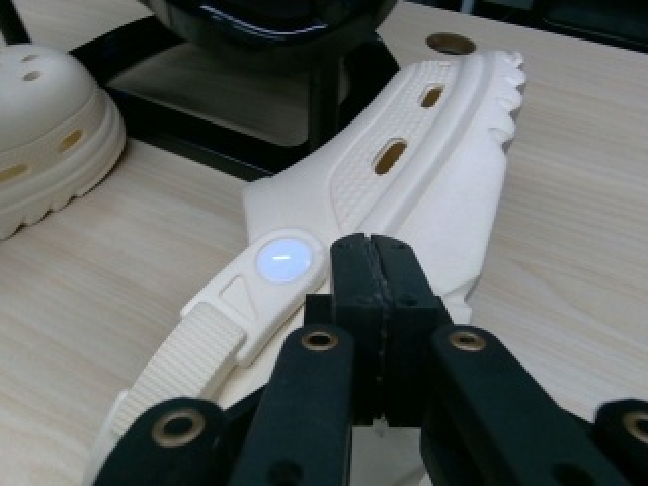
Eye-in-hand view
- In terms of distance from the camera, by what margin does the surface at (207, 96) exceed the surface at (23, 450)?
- Approximately 17.7 centimetres.
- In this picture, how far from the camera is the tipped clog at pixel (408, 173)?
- Roughly 14.3 centimetres.
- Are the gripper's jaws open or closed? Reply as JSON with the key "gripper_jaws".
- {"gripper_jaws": "closed"}
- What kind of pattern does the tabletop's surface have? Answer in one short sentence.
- The tabletop has a pale wood-grain pattern.
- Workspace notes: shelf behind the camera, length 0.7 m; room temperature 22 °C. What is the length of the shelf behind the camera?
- The shelf behind the camera is 0.7 m long.
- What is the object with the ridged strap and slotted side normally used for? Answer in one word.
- Footwear
